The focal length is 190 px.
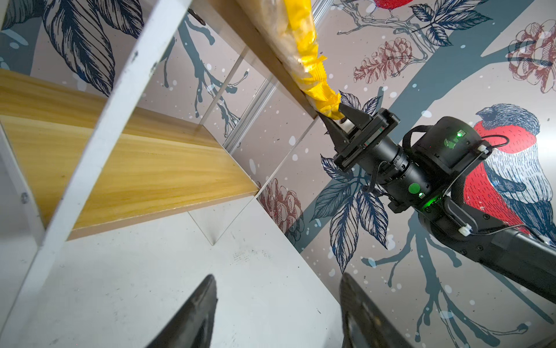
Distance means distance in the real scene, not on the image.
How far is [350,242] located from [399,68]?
1.721 feet

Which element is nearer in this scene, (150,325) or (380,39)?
(150,325)

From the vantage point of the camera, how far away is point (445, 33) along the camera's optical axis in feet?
1.769

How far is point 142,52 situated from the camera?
0.299 feet

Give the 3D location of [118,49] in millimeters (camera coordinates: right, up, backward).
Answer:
(-360, 257, -445)

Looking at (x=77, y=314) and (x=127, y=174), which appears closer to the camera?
(x=127, y=174)

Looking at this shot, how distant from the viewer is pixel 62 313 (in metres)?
0.214

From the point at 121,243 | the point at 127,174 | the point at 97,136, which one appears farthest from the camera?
the point at 121,243

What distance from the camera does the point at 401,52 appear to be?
58.8 cm

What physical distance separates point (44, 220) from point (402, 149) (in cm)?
37.3

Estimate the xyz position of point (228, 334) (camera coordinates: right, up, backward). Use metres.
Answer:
(-0.077, -0.245, -0.311)

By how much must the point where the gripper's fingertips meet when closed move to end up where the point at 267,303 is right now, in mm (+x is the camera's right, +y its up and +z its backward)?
(-19, -208, -312)

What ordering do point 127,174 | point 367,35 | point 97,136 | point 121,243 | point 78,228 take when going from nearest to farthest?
point 97,136 → point 78,228 → point 127,174 → point 121,243 → point 367,35

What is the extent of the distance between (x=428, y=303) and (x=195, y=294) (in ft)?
2.341

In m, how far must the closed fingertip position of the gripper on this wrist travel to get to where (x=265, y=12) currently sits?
0.126

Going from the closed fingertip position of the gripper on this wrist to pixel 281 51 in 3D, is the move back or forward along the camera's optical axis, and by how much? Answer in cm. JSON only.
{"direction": "forward", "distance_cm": 3.3}

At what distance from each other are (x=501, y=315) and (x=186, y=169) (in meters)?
0.777

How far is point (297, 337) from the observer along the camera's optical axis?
393 millimetres

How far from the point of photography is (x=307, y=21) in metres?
0.113

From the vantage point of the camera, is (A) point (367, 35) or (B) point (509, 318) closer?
(B) point (509, 318)

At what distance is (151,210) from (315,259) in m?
0.623

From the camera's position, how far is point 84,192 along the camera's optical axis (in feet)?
0.383

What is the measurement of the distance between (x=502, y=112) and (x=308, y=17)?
25.89 inches

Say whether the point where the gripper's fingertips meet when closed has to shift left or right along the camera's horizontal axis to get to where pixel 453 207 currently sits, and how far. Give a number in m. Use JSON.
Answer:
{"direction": "right", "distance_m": 0.224}

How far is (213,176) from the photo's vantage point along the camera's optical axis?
1.021ft

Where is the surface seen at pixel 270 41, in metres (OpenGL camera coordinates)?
(-0.004, 0.076, -0.123)

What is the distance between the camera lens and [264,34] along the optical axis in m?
0.123
